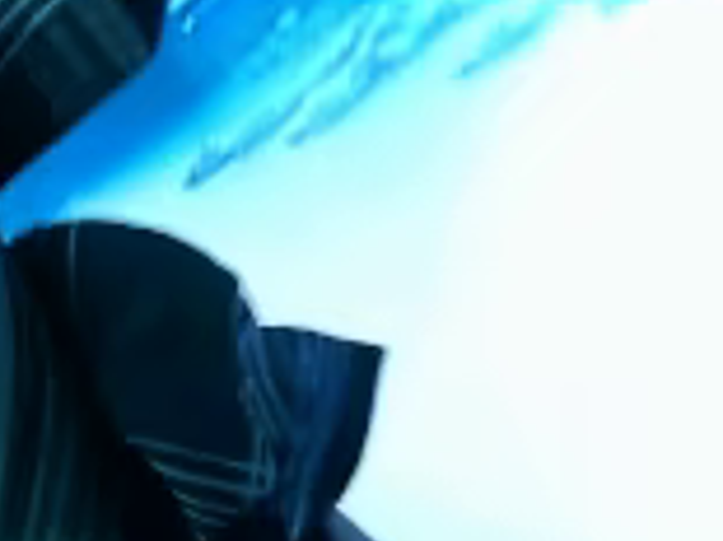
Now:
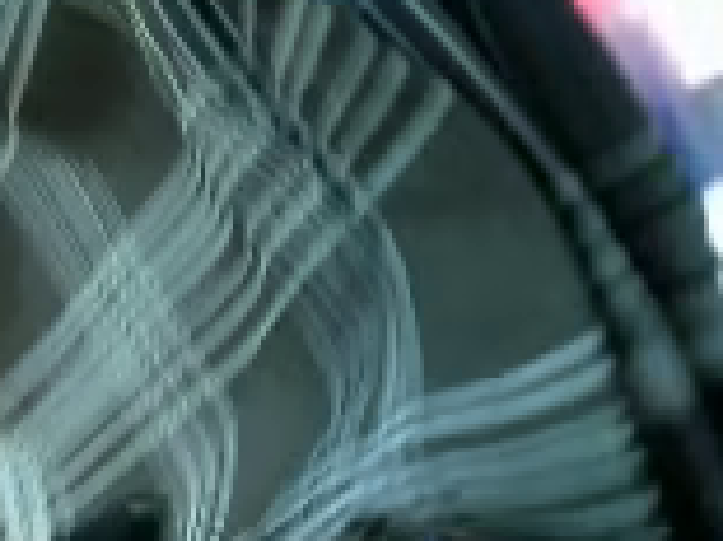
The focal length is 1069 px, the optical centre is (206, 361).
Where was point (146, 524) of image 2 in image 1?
on the gripper
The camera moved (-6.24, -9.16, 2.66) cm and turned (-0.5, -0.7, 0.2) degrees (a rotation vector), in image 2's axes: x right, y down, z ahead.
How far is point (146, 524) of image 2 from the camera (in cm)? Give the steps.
Match in image 1: it moves with the camera, so can't triangulate
Depth by eye ≈ 15.1 cm
